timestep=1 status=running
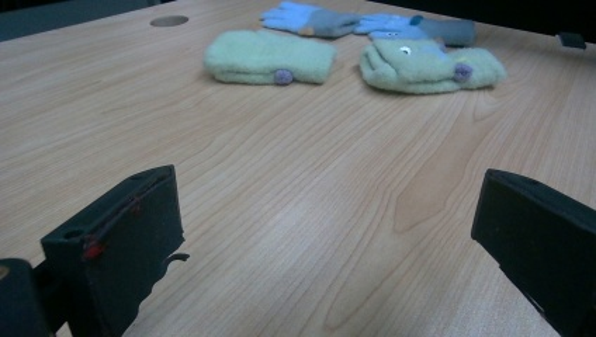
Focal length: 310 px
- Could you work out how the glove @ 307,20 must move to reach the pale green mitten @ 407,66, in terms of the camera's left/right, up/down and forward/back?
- right 3.0 inches, down 3.9 inches and back 4.9 inches
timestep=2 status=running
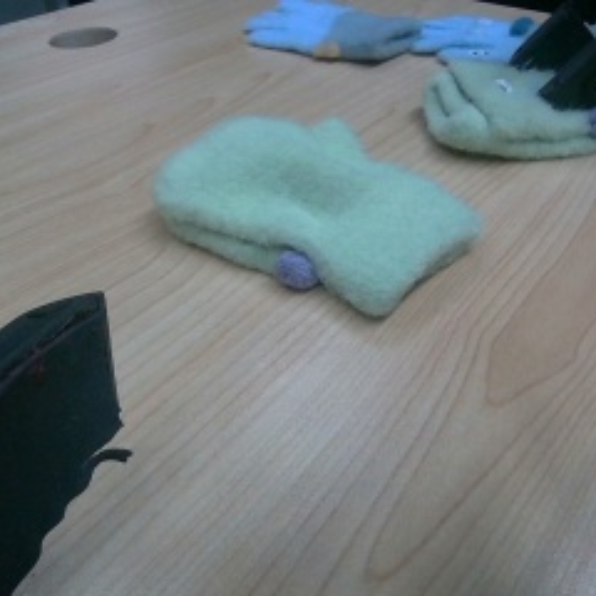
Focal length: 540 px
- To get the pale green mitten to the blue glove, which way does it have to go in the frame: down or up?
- up
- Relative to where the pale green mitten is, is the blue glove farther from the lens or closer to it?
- farther
